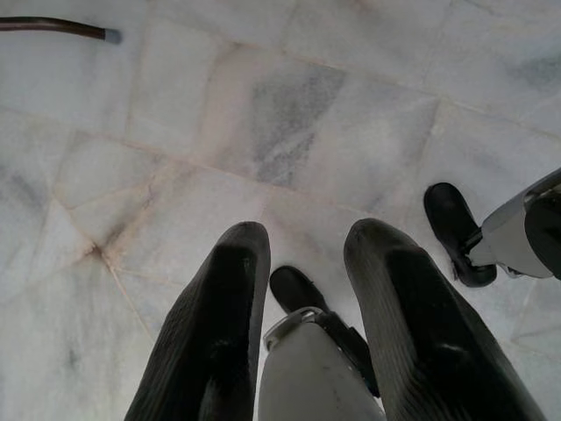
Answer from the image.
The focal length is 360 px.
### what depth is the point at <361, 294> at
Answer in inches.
About 4 inches

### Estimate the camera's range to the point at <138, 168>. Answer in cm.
About 71 centimetres

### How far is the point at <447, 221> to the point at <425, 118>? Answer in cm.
About 20 centimetres

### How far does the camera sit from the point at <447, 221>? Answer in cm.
About 64 centimetres

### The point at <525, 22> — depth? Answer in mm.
About 666 millimetres

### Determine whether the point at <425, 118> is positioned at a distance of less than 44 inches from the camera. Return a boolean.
True

